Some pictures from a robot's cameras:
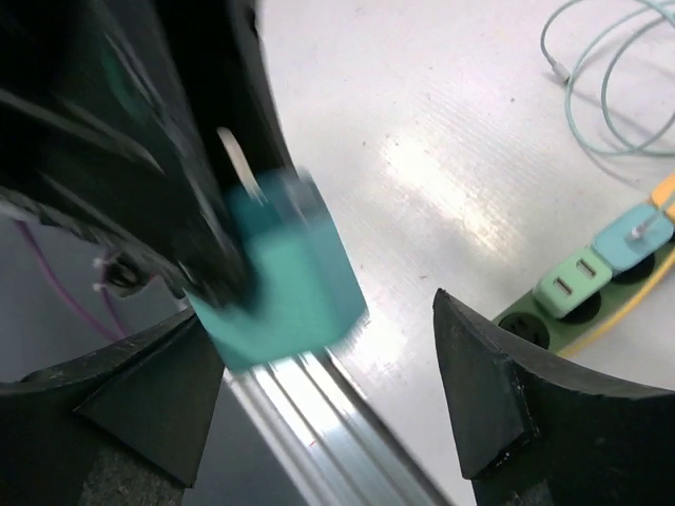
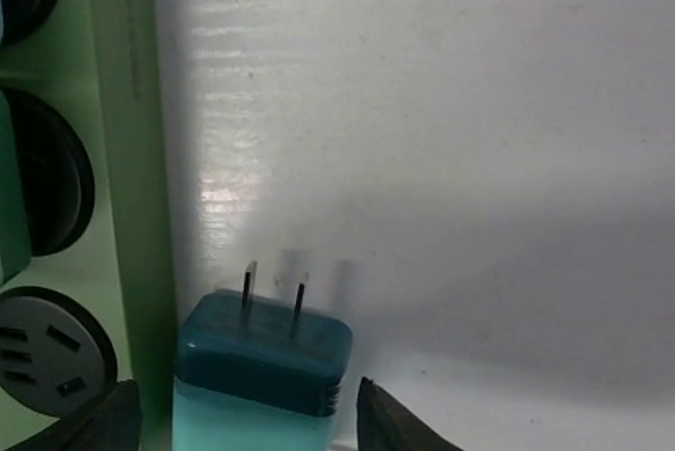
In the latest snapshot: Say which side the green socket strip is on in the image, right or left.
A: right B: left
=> B
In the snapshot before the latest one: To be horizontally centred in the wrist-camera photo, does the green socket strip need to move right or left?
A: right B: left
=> B
